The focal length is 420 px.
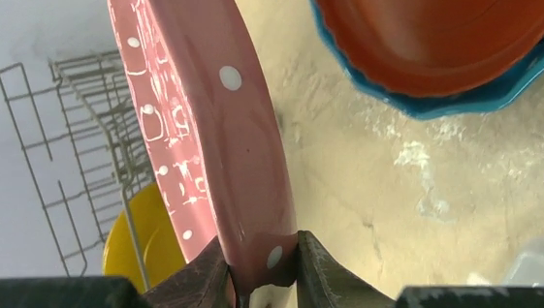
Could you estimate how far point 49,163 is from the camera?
0.857 meters

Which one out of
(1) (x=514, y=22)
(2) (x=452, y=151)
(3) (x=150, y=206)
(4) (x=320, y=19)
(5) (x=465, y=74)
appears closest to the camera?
(1) (x=514, y=22)

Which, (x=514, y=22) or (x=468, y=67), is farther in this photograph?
(x=468, y=67)

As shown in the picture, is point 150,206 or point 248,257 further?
point 150,206

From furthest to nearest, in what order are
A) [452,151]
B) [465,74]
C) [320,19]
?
[320,19]
[452,151]
[465,74]

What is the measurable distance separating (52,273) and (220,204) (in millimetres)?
906

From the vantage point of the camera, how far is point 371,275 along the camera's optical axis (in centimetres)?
36.8

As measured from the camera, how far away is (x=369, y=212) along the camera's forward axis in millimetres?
345

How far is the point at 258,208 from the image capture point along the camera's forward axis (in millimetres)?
107

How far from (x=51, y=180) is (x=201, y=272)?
0.903 m

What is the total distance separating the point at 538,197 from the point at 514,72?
0.073m

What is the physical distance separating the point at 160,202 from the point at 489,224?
0.271 metres

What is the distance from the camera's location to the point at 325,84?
0.345 meters

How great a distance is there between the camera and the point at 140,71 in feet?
0.794

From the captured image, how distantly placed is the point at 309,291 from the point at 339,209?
0.980 feet

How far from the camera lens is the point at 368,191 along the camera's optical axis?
0.337m

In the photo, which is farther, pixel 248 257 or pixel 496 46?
pixel 496 46

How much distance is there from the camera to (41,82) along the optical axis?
74.3 centimetres

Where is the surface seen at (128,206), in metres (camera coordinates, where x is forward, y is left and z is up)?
(0.363, 0.123, -0.045)

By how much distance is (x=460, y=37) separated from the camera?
214 millimetres

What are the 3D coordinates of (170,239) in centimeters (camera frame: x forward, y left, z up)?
(40.0, 9.5, -8.0)

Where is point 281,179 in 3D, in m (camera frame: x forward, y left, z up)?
(0.111, -0.003, -0.007)

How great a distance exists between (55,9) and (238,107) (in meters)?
0.630
